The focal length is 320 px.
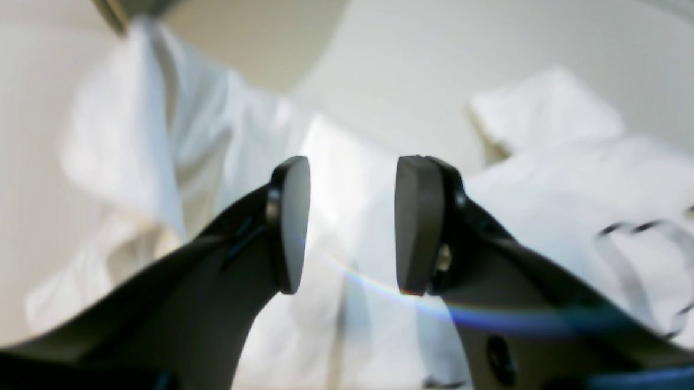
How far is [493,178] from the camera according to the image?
24.3 centimetres

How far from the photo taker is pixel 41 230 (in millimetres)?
219

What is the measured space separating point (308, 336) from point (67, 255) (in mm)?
163

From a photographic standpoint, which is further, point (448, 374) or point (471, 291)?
point (448, 374)

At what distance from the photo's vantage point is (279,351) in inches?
7.60

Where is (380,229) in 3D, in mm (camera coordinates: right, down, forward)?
(24, 25, 229)

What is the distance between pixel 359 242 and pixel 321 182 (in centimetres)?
5.5

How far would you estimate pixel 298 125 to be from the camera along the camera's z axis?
0.265m

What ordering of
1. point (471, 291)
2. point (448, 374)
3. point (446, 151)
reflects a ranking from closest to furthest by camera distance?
point (471, 291)
point (448, 374)
point (446, 151)

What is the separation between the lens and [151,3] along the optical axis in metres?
0.282

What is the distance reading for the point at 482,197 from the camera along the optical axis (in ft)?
0.772

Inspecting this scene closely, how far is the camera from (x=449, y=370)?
0.621 ft

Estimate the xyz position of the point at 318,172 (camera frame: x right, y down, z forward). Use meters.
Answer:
(-0.021, -0.017, 0.247)

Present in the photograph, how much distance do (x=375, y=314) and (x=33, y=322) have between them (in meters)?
0.202

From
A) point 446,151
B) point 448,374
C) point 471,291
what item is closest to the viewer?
point 471,291

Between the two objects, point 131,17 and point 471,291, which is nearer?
point 471,291

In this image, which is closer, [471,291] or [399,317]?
[471,291]

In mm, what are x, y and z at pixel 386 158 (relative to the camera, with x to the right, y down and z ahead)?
(32, -30, 256)

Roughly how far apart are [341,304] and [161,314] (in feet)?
0.526

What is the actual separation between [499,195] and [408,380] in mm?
143

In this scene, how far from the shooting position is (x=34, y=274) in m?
0.207

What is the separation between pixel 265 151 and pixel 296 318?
12.3 cm

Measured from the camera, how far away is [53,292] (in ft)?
0.665
